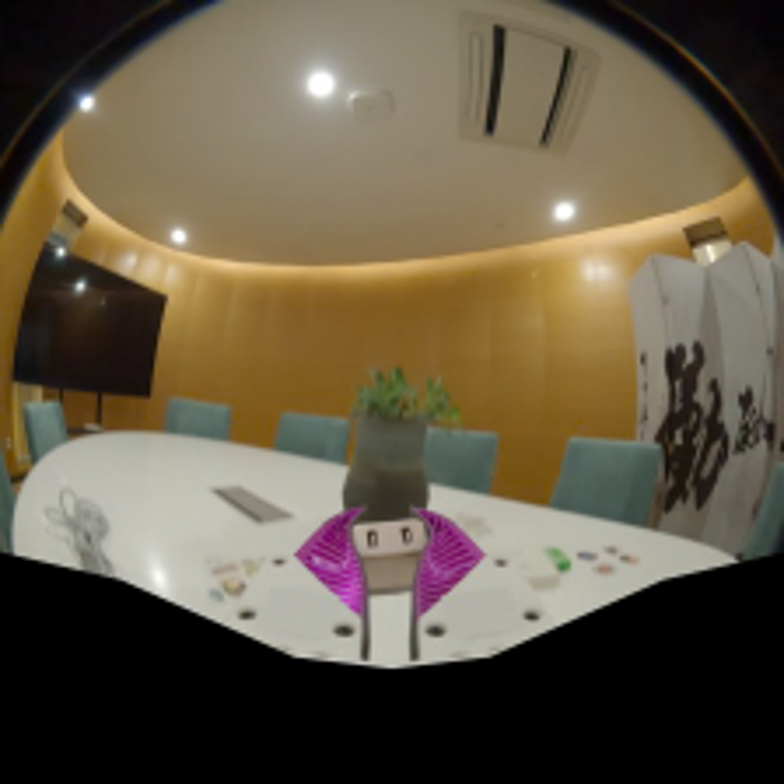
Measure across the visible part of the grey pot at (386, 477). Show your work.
Actual span ≈ 15.8 cm
Edge pixels: (351, 469), (425, 469)
Span in the image = 425 - 351 = 74 px
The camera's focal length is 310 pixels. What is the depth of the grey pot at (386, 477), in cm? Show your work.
Depth = focal length × actual span / span in the image = 310 × 15.8 / 74 = 66.2 cm
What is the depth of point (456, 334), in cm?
286.7
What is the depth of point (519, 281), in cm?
260.1
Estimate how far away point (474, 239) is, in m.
2.498
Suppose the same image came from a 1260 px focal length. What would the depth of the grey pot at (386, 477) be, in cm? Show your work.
Depth = focal length × actual span / span in the image = 1260 × 15.8 / 74 = 269.0 cm
